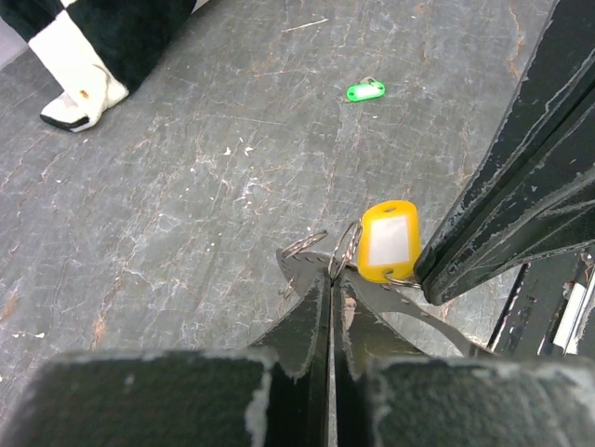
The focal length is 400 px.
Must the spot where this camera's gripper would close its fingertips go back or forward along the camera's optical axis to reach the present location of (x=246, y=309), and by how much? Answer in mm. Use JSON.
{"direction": "forward", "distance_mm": 256}

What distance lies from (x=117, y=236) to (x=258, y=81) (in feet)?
0.841

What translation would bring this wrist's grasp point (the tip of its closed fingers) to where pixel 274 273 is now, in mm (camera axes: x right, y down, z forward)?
(-35, 32, 268)

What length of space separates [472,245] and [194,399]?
85mm

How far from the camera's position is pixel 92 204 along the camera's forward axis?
475mm

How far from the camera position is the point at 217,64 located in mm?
550

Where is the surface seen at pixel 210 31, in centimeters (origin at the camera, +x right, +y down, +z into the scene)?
(-12.0, -27.0, 57.8)

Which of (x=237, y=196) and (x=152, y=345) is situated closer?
(x=152, y=345)

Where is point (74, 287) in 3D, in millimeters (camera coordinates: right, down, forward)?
(-227, 65, 434)

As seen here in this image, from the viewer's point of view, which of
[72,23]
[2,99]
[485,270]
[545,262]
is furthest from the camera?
[2,99]

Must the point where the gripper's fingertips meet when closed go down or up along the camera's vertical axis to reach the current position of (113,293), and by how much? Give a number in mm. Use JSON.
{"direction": "down", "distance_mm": 52}

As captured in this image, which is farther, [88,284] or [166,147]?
[166,147]

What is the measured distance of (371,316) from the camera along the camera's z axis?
9.4 cm

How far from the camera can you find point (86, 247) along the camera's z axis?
1.485 ft

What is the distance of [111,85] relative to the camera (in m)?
0.509

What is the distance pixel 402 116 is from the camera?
484 millimetres

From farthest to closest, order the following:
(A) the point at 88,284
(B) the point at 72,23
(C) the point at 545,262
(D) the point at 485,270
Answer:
1. (B) the point at 72,23
2. (A) the point at 88,284
3. (C) the point at 545,262
4. (D) the point at 485,270

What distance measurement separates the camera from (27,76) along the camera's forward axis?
572 millimetres

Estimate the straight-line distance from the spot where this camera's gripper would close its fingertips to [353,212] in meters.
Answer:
0.294

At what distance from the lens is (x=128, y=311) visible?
16.41 inches

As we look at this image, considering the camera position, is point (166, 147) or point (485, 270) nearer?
point (485, 270)

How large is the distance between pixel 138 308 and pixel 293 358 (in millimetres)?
384

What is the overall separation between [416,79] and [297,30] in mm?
183

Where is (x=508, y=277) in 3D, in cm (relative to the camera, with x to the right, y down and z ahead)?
(21.4, 5.4, 38.7)

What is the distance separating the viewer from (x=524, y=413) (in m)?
0.029

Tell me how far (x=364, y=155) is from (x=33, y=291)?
14.93 inches

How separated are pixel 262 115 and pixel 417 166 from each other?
7.89 inches
